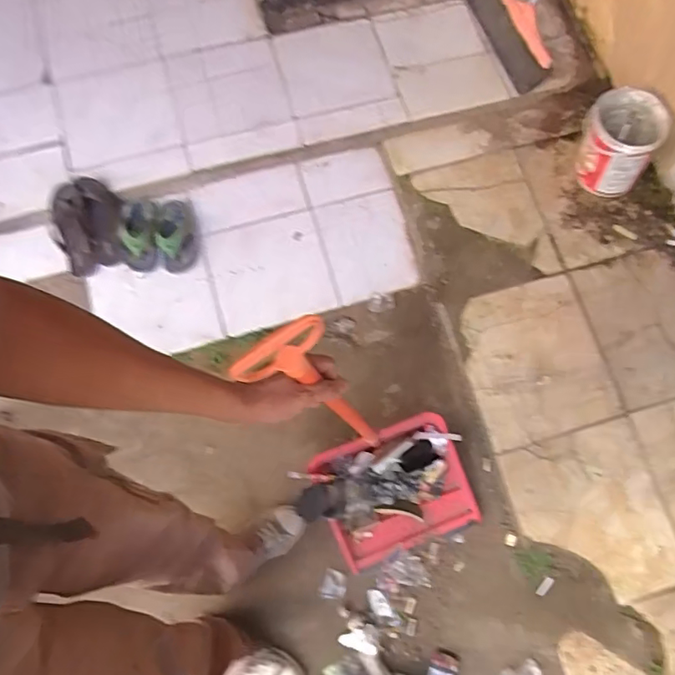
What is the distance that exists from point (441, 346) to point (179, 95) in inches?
40.00

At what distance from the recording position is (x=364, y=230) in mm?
1460

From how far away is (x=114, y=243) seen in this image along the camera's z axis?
1466 millimetres

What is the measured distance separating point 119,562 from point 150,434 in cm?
59.9

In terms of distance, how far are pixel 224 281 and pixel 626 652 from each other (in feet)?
4.20

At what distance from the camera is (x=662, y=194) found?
134.6 cm

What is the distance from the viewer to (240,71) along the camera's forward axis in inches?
64.58

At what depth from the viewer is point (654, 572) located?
3.407 ft

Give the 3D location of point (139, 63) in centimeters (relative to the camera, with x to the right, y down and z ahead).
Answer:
(-52.2, -73.7, 170.3)

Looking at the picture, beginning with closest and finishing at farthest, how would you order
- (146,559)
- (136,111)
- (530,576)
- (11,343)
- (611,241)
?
(11,343) → (146,559) → (530,576) → (611,241) → (136,111)

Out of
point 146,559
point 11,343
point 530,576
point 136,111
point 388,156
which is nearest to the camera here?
point 11,343

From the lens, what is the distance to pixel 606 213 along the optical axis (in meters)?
1.38

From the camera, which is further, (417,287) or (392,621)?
(417,287)

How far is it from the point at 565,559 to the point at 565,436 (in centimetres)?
27.8

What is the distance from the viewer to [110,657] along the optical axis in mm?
631

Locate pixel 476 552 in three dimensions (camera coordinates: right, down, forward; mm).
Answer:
(318, 490, 1131)

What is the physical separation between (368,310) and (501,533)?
0.64m

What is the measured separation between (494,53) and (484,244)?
59.1 cm

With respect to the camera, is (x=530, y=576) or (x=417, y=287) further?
(x=417, y=287)

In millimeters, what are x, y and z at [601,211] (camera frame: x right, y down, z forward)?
(708, -328, 1380)

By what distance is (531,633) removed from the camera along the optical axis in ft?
3.46

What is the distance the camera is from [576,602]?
1055 mm

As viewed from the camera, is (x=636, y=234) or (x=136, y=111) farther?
(x=136, y=111)
